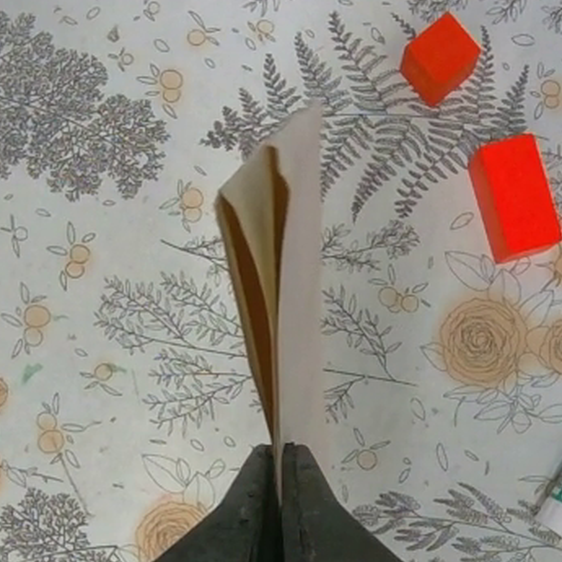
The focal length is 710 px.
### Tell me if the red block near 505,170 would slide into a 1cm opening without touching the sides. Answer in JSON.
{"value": false}

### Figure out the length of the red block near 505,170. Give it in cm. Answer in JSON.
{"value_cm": 5.1}

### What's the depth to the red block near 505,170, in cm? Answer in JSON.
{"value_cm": 30.7}

